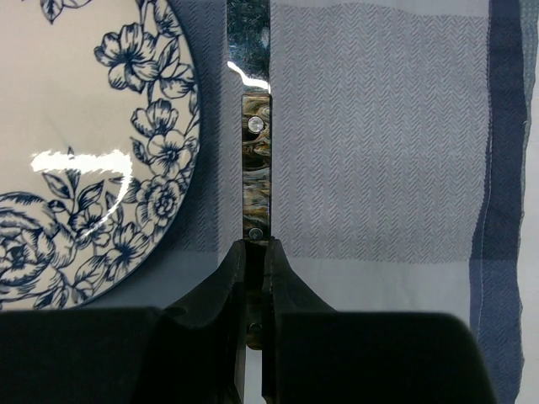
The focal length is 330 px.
the mottled dark handle located at column 255, row 104 distance from viewpoint = 13 cm.
the mottled dark handle located at column 255, row 104 width estimate = 1 cm.
the mottled dark handle located at column 255, row 104 measured length = 6 cm.
